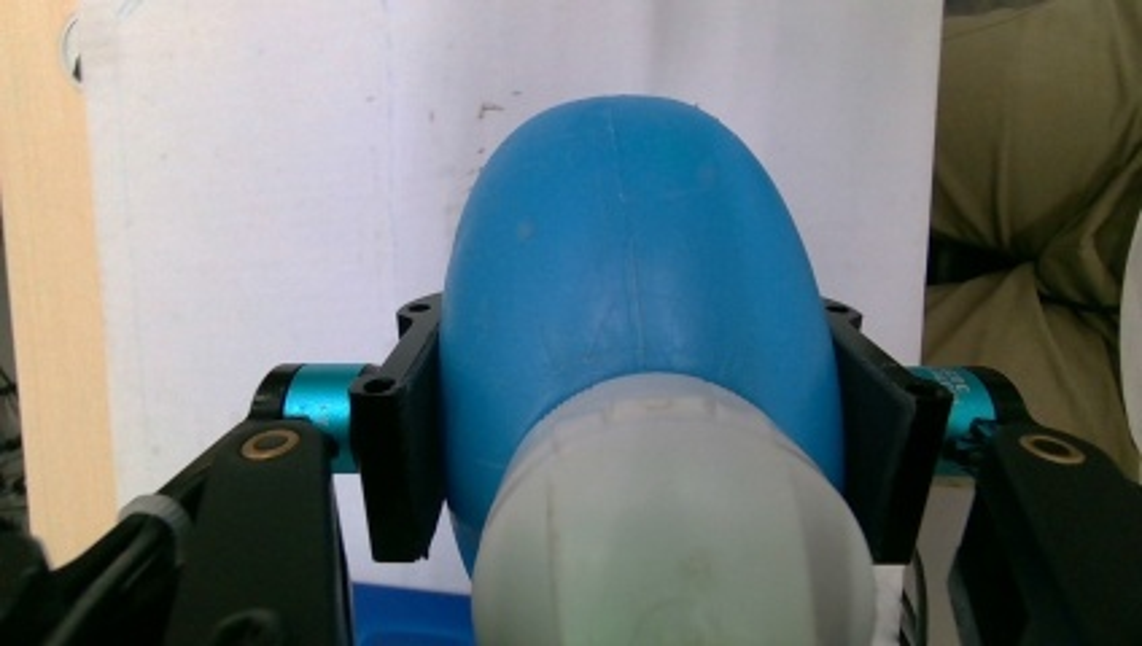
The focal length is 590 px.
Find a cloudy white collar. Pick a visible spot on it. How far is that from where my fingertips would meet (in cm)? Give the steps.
Where the fingertips would meet: pixel (620, 362), depth: about 11.4 cm
Cloudy white collar: pixel (674, 526), depth: about 5.5 cm
Forward = object depth - fingertip depth = 5.5 - 11.4 = -5.9 cm
Right of the fingertips: about 0.0 cm
Down from the fingertips: about 1.2 cm
Straight-line distance = sqrt(forward^2 + right^2 + down^2) = sqrt((-5.9)^2 + 0.0^2 + 1.2^2) = 6.0 cm
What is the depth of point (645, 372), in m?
0.07
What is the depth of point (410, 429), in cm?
8.1
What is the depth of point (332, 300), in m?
0.36
